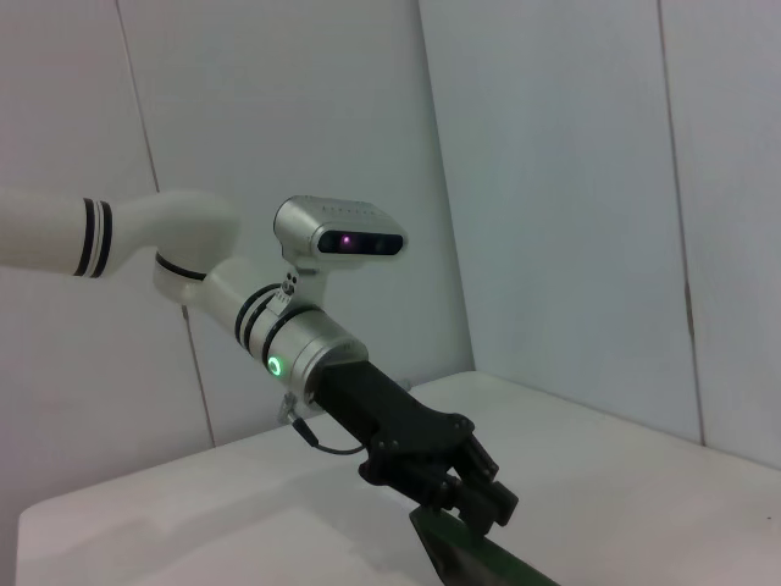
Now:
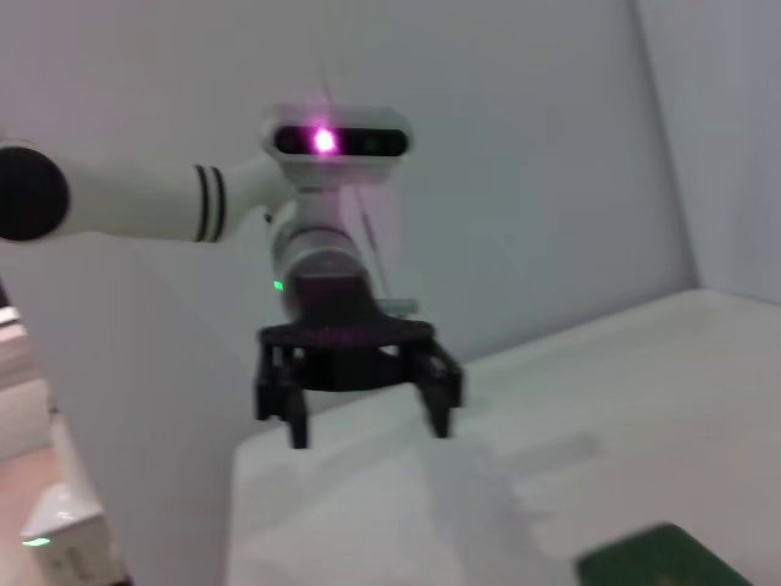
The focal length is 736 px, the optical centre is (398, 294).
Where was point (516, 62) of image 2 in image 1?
[329, 162]
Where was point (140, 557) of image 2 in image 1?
out of view
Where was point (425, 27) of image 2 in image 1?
[249, 120]
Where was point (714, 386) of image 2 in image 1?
hidden
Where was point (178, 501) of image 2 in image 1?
out of view
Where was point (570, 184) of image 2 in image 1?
[370, 272]
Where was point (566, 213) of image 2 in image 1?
[366, 297]
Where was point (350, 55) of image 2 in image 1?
[176, 136]
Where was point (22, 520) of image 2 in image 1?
out of view
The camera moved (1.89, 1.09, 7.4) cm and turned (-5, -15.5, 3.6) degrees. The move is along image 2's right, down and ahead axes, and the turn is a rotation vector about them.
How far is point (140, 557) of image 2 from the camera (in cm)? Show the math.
Match in image 1: out of view, so can't triangulate
Depth by eye ≈ 89.4 cm
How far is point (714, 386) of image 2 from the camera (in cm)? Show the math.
Match in image 1: hidden, so can't triangulate
Depth by eye ≈ 66.6 cm
